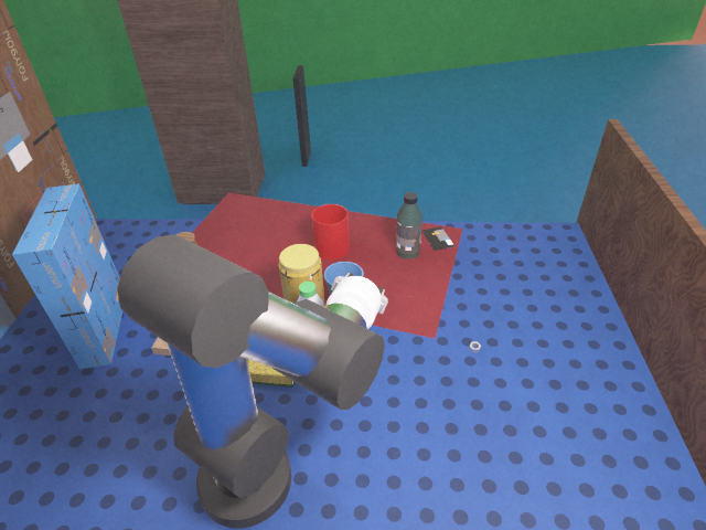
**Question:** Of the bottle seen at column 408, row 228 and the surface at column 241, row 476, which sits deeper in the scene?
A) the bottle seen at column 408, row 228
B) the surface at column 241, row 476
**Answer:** A

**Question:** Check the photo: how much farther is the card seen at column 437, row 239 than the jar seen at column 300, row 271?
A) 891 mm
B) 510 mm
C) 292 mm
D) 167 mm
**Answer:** C

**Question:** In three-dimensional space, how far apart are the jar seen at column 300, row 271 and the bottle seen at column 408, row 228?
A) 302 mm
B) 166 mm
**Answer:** A

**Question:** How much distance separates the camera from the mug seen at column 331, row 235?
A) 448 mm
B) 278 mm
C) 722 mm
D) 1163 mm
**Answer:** D

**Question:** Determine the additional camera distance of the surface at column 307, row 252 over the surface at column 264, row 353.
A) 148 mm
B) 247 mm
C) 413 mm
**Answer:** C

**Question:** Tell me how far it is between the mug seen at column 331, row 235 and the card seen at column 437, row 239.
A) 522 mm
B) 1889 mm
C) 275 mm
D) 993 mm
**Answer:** C

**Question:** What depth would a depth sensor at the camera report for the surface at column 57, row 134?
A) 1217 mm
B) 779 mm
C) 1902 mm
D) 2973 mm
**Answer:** A

